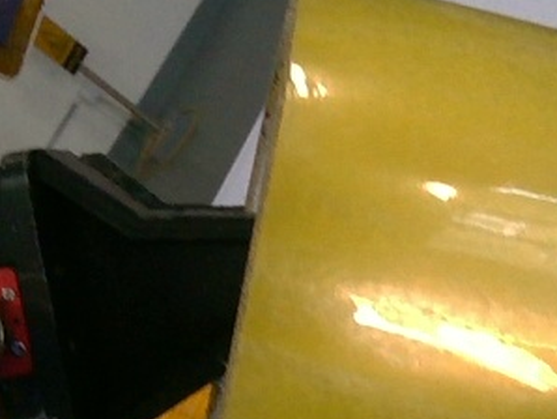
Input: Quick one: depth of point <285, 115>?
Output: 8 centimeters
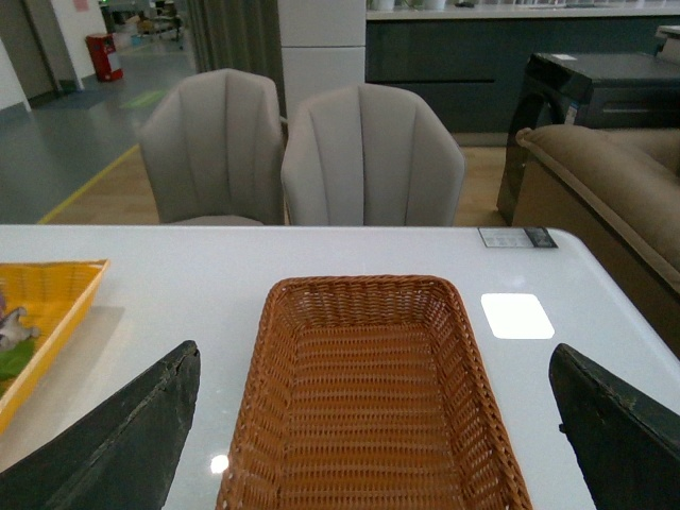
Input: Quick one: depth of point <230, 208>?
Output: 148 centimeters
